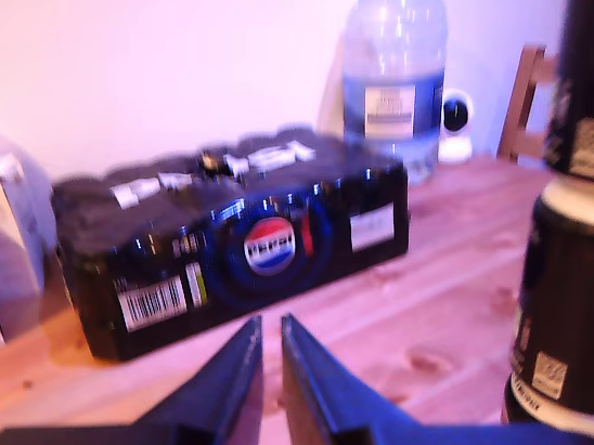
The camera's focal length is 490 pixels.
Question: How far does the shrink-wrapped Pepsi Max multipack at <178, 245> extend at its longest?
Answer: About 15.0 inches.

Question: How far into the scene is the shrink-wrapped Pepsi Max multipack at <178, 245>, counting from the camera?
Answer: About 18.2 inches.

